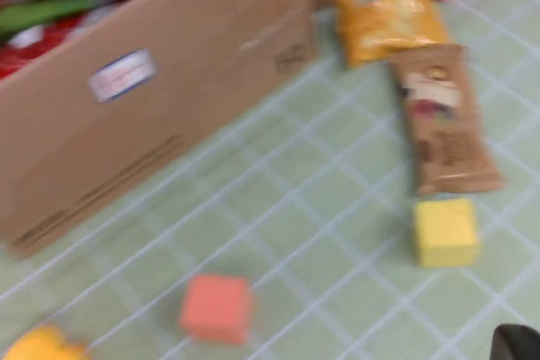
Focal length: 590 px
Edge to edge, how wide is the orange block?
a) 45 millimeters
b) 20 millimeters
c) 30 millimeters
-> a
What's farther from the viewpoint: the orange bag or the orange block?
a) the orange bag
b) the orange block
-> a
